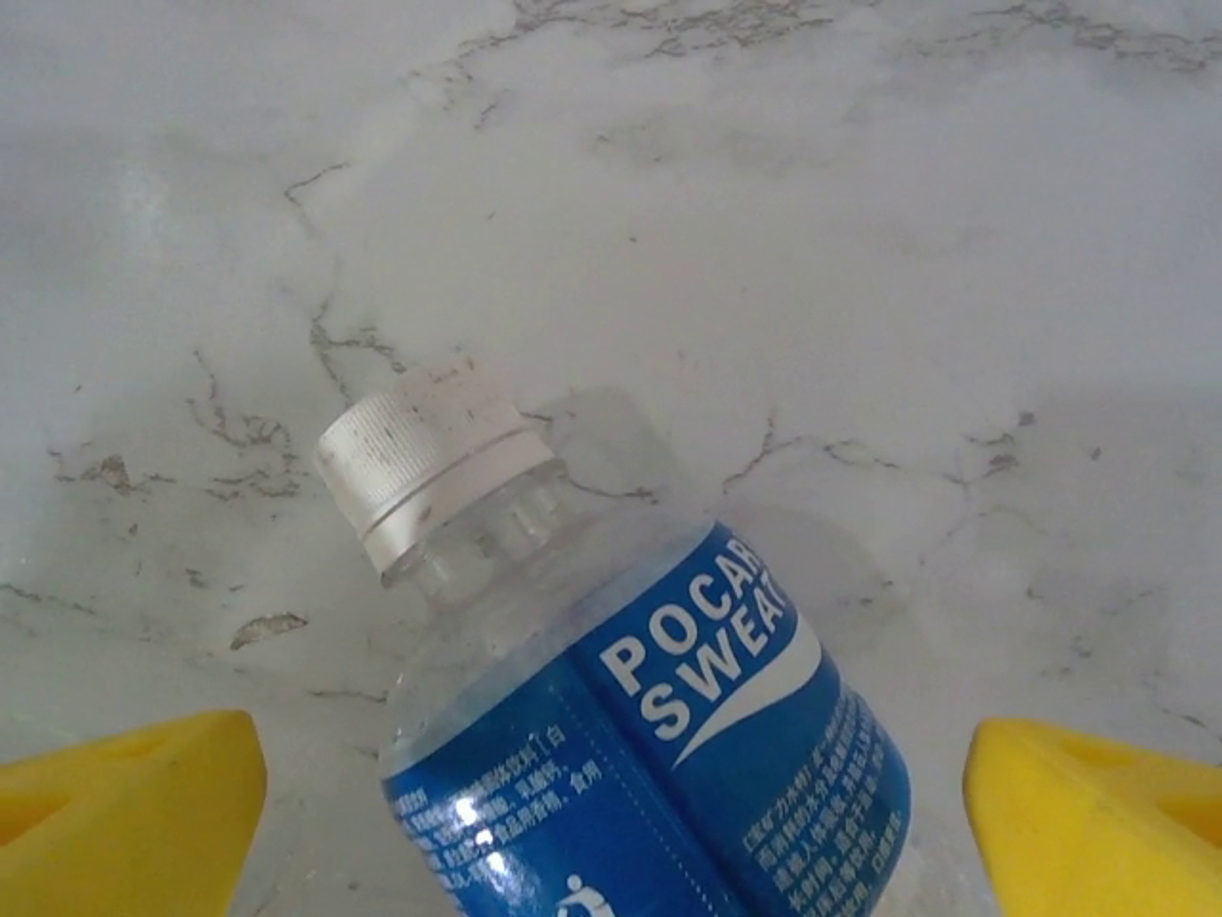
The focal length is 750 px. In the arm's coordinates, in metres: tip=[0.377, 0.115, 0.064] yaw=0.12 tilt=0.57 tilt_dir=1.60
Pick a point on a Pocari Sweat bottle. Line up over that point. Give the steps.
Pocari Sweat bottle: at (650, 765)
Spot straight below the gripper: (615, 754)
Offset right in the image ≈ 0.003 m
Offset up in the image ≈ 0.002 m
Image right, in the arm's axes = (cos(yaw), sin(yaw)) = (cos(0.12), sin(0.12)) = (0.993, 0.120)
Image up, in the arm's axes = (-sin(yaw), cos(yaw)) = (-0.120, 0.993)
Move = offset right · image right + offset up · image up = 0.003 · (0.993, 0.120) + 0.002 · (-0.120, 0.993) = (0.003, 0.002) m
Target = tip + move = (0.377, 0.115) + (0.003, 0.002) = (0.380, 0.117) m
Distance to move = √(0.003² + 0.002²) = 0.004 m
Lined up before moving (within 0.02 m)? 0.004 < 0.02, so yes
